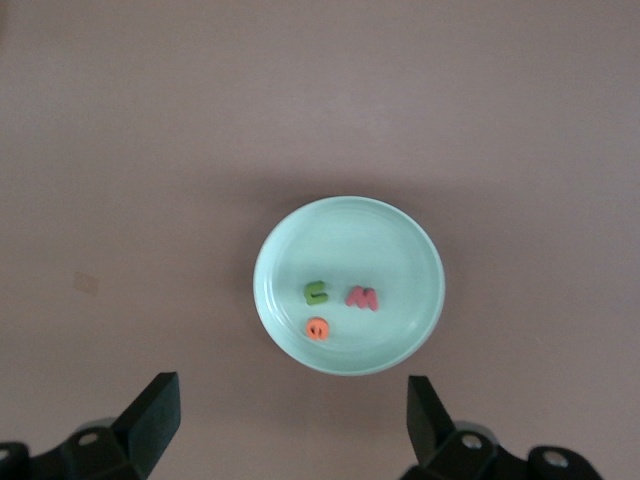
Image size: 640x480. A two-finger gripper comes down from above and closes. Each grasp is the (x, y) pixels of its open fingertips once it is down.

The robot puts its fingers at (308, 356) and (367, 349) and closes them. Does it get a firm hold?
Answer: No

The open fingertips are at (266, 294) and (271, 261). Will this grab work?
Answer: No

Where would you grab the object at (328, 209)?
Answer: [[333, 378], [343, 326]]

